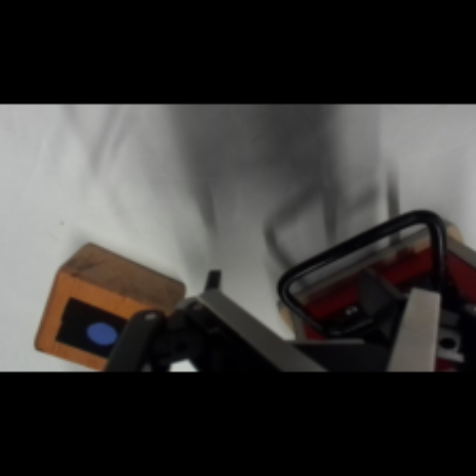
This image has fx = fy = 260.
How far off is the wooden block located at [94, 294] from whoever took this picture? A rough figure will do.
7 inches.
